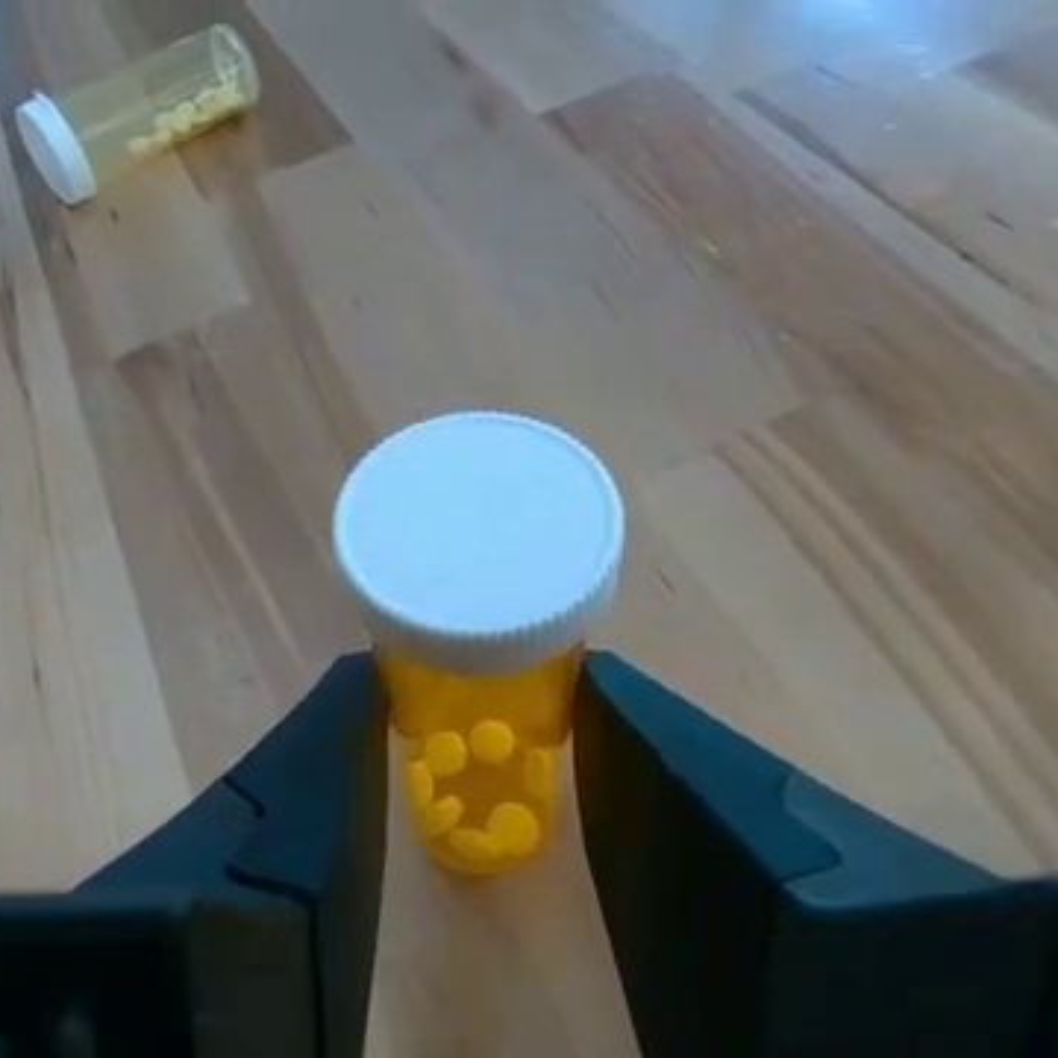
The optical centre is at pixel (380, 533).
Q: What translation vector, in inches, points from the camera to the yellowish bottle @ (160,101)? Axes: x right, y down, z forward.
A: (-2.6, -4.6, 10.1)
